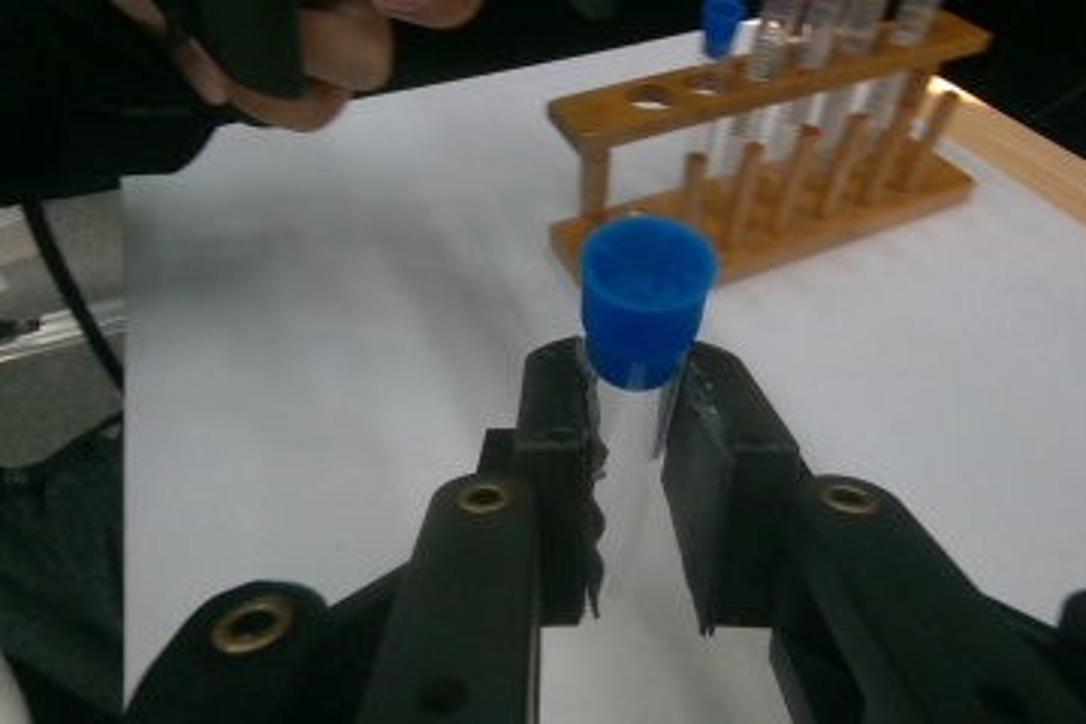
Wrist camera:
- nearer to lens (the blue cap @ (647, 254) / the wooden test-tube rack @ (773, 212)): blue cap
